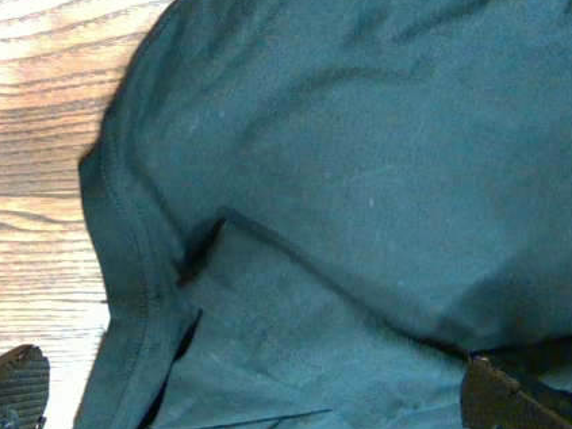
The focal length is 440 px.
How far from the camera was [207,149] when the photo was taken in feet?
0.68

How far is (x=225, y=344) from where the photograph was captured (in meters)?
0.24

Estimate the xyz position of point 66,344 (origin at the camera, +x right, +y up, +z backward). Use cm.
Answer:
(-11.7, -7.0, -22.7)

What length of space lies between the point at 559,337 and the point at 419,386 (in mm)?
101

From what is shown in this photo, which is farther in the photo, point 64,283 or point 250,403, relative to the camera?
point 250,403

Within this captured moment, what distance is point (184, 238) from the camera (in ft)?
0.72

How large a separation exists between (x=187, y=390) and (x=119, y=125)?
0.481ft

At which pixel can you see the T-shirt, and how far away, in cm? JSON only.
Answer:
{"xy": [406, 146], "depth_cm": 22.8}

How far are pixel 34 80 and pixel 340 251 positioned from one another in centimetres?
16.9

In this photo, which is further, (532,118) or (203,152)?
(532,118)

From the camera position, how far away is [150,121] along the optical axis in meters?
0.19

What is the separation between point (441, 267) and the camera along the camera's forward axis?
0.26 m

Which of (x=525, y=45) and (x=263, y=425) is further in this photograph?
(x=263, y=425)

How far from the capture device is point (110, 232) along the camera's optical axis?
0.681 feet

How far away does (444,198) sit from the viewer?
242 millimetres

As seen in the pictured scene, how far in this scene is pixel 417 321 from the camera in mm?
265

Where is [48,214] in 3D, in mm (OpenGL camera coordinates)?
(-115, 0, -204)

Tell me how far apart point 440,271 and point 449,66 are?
0.11 meters
